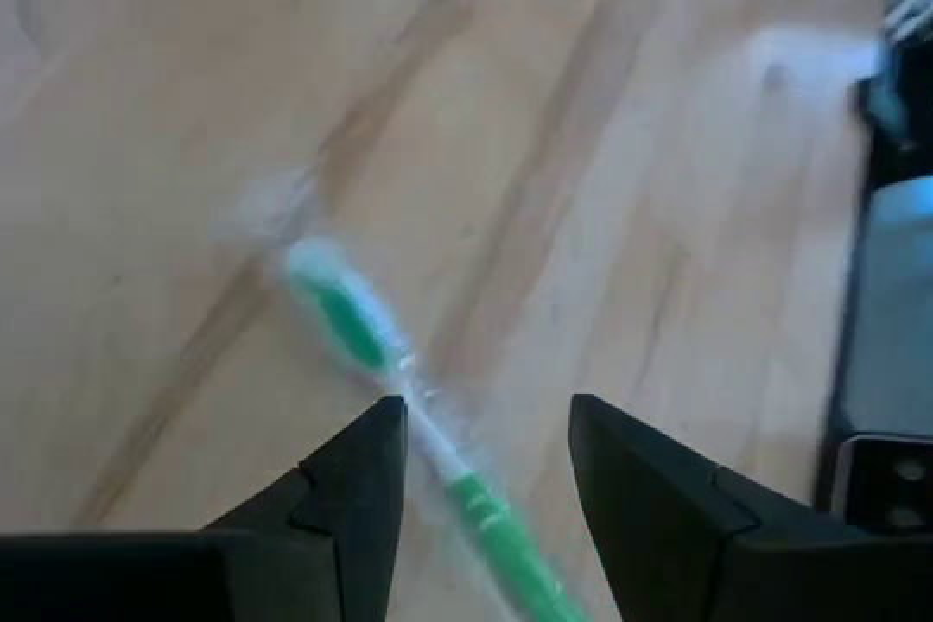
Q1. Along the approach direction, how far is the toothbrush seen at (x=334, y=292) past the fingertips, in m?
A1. approximately 0.023 m

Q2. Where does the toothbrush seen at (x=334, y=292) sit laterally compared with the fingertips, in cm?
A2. left: 3.2 cm

